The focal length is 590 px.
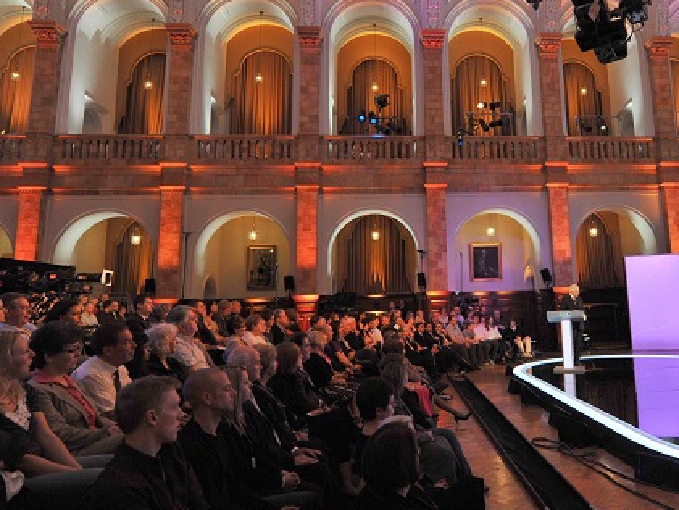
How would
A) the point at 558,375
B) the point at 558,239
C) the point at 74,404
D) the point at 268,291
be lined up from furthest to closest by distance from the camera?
the point at 268,291
the point at 558,239
the point at 558,375
the point at 74,404

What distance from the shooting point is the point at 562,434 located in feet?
17.1

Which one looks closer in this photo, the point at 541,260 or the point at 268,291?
the point at 541,260

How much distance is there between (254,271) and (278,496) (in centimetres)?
1359

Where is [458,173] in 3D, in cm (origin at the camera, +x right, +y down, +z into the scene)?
(283, -192, 1357)

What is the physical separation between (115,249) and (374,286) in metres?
6.97

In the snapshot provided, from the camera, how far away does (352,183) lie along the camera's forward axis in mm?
13740

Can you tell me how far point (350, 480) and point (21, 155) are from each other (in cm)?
1345

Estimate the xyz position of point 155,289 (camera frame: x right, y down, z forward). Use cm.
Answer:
(-373, 69, 1350)

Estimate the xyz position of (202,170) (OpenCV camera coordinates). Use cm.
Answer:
(-295, -193, 1399)

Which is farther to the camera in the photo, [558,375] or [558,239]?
[558,239]

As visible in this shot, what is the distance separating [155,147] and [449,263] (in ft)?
23.4

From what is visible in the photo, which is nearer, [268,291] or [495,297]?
[495,297]

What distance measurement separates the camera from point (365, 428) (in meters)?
3.00

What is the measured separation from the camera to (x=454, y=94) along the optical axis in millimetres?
16980

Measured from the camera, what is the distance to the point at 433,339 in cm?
1069

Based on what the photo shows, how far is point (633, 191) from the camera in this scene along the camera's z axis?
43.4 ft

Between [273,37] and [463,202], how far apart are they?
7.83 meters

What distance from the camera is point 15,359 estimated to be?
271 cm

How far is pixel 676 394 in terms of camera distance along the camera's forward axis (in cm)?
618

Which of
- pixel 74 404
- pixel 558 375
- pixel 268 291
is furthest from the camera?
pixel 268 291

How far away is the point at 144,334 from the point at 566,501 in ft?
11.7

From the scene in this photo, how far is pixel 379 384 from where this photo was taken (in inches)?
118
